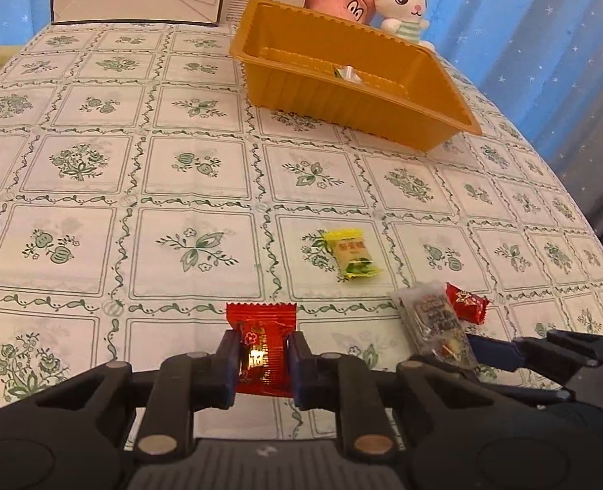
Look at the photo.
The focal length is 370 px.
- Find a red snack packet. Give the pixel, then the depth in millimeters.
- (261, 347), 148 mm
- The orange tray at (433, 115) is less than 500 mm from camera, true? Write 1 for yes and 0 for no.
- 1
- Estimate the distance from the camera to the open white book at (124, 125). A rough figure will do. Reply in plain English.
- I don't see an open white book.
